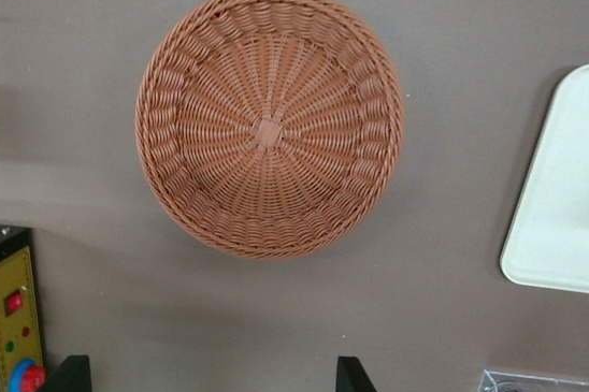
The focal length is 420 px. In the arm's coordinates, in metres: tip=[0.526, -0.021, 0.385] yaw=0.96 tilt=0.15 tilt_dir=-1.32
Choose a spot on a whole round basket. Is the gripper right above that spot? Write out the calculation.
Whole round basket: at (270, 135)
Going straight down, the gripper lands at: (264, 189)
Gap right in the image ≈ 0.008 m
Gap up in the image ≈ 0.065 m
Image right, in the arm's axes = (cos(yaw), sin(yaw)) = (cos(0.96), sin(0.96)) = (0.574, 0.819)
Image up, in the arm's axes = (-sin(yaw), cos(yaw)) = (-0.819, 0.574)
Move = gap right · image right + gap up · image up = 0.008 · (0.574, 0.819) + 0.065 · (-0.819, 0.574) = (-0.049, 0.044) m
New position = tip + move = (0.526, -0.021) + (-0.049, 0.044) = (0.477, 0.023) m
Length of the move = √((-0.049)² + 0.044²) = 0.066 m
Lined up (within 0.02 m)? 0.066 ≥ 0.02, so no
